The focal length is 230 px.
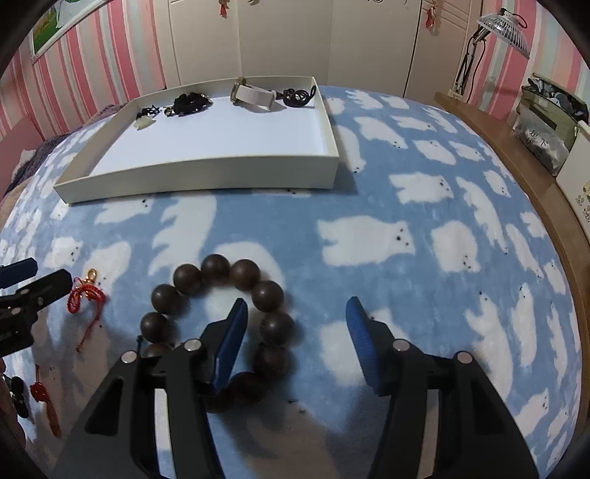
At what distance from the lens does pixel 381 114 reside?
28.1 centimetres

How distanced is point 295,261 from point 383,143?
18.4 centimetres

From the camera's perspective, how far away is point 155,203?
6.85 inches

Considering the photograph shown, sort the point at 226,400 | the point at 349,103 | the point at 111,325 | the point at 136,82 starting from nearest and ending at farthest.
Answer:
the point at 226,400, the point at 111,325, the point at 349,103, the point at 136,82

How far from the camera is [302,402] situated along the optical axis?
99 millimetres

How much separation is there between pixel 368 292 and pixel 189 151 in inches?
8.75

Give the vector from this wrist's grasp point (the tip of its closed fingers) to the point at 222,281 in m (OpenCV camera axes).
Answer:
(-0.045, -0.012, 0.003)

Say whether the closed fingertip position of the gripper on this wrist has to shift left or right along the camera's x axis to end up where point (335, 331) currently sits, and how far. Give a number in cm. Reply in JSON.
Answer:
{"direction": "right", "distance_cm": 2.2}

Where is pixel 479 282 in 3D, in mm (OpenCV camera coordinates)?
(151, 33, 139)

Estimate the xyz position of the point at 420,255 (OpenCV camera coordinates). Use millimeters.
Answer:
(95, 10, 153)

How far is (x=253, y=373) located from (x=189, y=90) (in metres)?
0.401

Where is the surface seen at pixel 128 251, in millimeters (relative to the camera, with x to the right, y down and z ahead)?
(-133, 8, 146)

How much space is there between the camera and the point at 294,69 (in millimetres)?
816

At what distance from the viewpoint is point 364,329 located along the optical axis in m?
0.090

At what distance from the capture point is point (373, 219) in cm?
17.1

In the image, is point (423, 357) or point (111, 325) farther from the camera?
point (111, 325)

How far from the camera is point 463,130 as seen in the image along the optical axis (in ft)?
0.978

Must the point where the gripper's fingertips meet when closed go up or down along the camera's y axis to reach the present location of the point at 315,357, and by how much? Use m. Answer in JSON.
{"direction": "down", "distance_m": 0.028}

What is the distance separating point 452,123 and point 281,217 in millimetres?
389

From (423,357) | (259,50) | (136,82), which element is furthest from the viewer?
(136,82)

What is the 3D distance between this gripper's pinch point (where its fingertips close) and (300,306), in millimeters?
3

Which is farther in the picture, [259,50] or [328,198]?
[259,50]

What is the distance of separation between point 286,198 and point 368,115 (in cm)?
20.7

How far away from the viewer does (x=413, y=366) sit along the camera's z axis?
6.2 centimetres

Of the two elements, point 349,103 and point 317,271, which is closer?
point 317,271

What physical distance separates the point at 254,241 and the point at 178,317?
0.241 feet

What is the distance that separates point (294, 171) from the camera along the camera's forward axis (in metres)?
0.168
